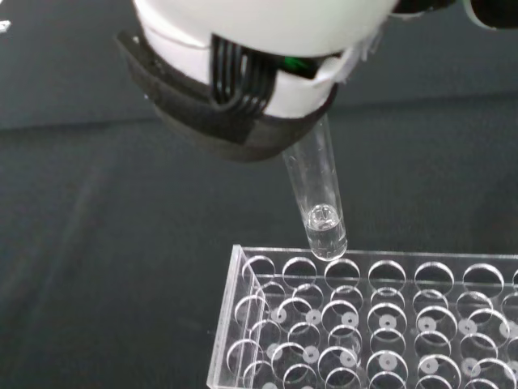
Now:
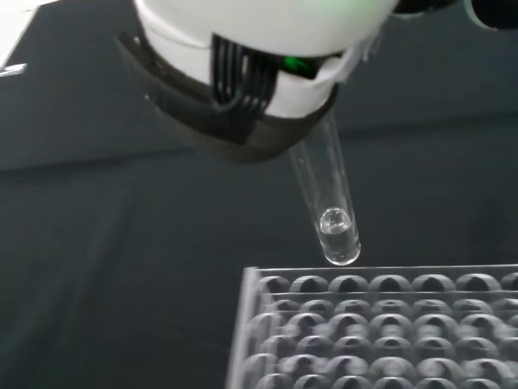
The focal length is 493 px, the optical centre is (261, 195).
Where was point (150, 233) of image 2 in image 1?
[134, 206]
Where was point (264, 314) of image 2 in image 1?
[252, 296]
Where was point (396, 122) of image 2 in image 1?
[401, 103]
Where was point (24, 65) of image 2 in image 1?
[9, 24]
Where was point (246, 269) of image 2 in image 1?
[234, 247]
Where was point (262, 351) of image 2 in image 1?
[248, 335]
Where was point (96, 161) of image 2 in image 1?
[80, 128]
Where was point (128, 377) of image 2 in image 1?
[102, 356]
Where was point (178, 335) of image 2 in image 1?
[158, 315]
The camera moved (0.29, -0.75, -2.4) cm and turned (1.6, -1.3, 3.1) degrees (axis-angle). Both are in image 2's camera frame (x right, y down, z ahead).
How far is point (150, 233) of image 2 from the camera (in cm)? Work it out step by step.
Same point in image 1: (134, 206)
Lens distortion: small
Corrected for the turn = (134, 206) rotated by (-1.6, 1.3, -3.1) degrees = (147, 226)
Shift in y = 226 - 233 = -7 px, too small to triangulate
Depth ≈ 45.1 cm
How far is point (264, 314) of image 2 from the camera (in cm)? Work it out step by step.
Same point in image 1: (252, 296)
Lens distortion: small
Corrected for the turn = (252, 296) rotated by (-1.6, 1.3, -3.1) degrees = (269, 310)
Shift in x = 269 - 264 = 5 px, too small to triangulate
Depth ≈ 33.1 cm
